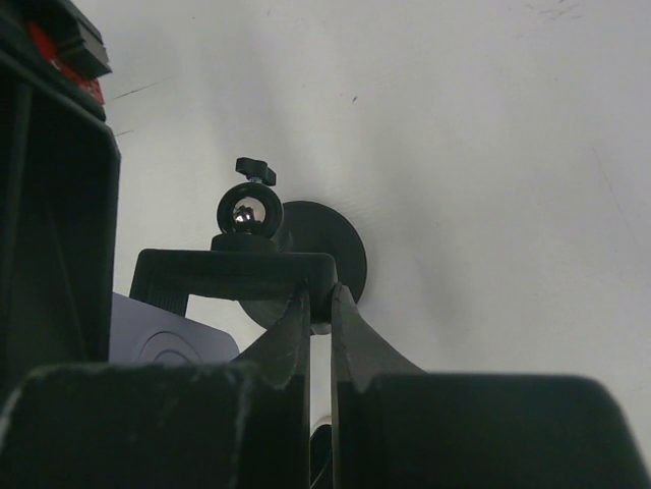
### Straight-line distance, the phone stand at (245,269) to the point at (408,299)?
20.6 centimeters

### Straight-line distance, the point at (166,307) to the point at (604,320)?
31.5 centimeters

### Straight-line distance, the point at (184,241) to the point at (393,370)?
31.7 centimeters

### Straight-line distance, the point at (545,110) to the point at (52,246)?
37.3 centimeters

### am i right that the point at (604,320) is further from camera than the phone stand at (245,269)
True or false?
true

